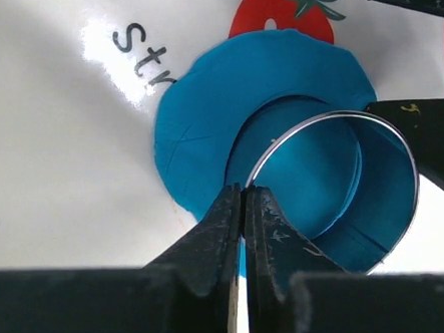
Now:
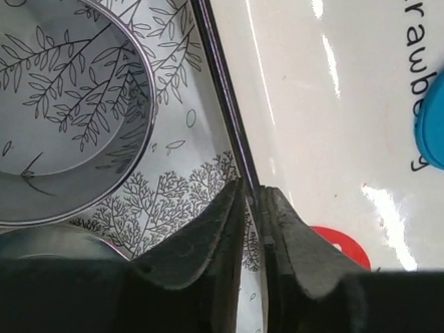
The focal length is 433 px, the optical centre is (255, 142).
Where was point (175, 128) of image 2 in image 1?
out of view
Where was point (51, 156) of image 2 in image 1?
out of view
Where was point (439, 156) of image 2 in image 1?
hidden
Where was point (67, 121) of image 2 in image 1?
out of view
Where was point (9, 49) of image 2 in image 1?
out of view
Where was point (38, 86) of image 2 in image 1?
out of view
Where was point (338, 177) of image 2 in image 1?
hidden
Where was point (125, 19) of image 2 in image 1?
out of view
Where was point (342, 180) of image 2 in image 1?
hidden
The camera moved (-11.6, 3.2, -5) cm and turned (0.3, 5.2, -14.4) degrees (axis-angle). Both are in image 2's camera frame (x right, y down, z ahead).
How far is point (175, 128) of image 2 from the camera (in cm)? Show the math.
In image 1: out of view, so can't triangulate
Estimated depth ≈ 17.3 cm
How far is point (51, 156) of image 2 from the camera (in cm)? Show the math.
In image 1: out of view, so can't triangulate
Estimated depth ≈ 15.6 cm
